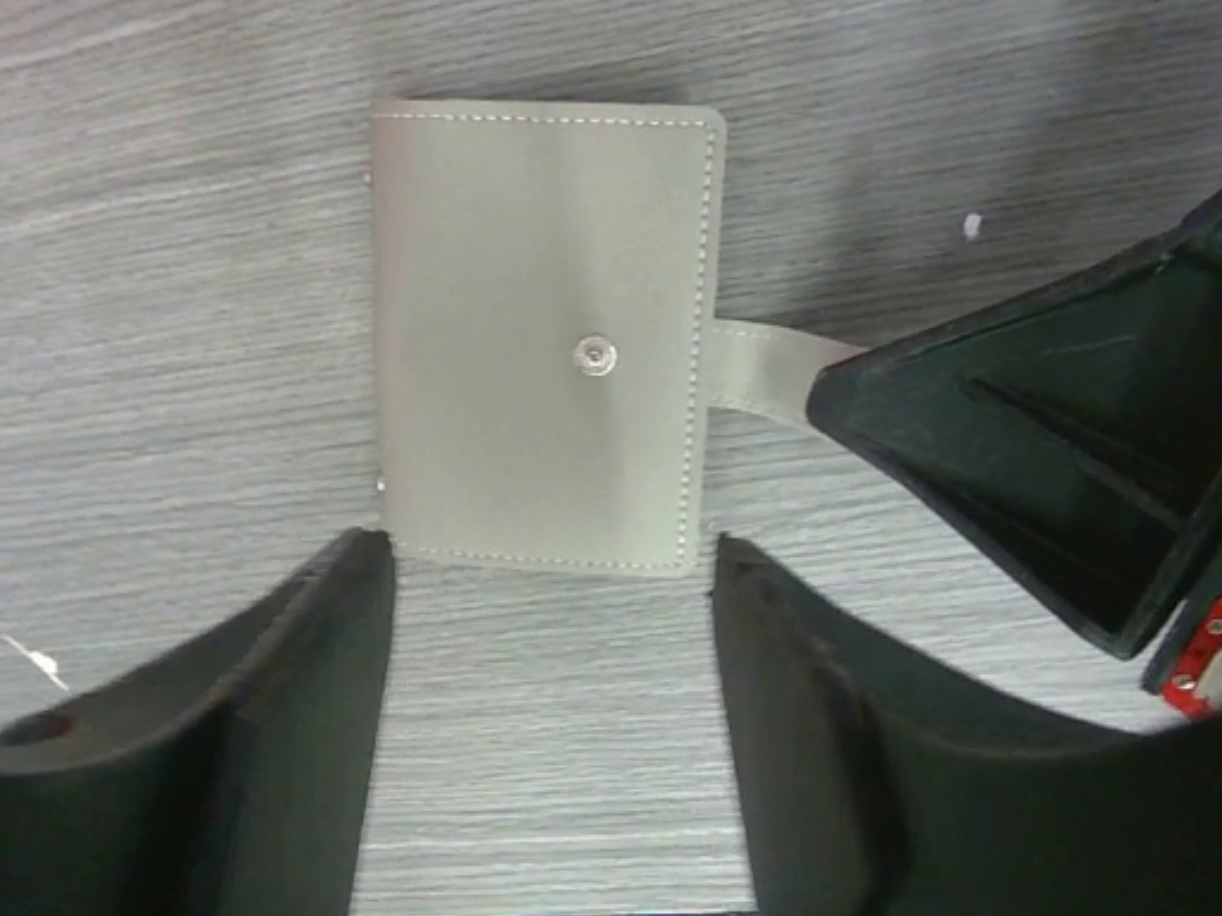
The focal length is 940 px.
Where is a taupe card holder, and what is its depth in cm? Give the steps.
Location: (555, 357)
Edges: (607, 106), (607, 572)
Size in the image = 572 - 106 = 466 px
Real size: about 10.5 cm
Depth = focal length * real size / size in the image = 940 * 10.5 / 466 = 21.2 cm
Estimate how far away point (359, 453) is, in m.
0.24
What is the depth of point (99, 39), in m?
0.21
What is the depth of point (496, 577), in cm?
24.8
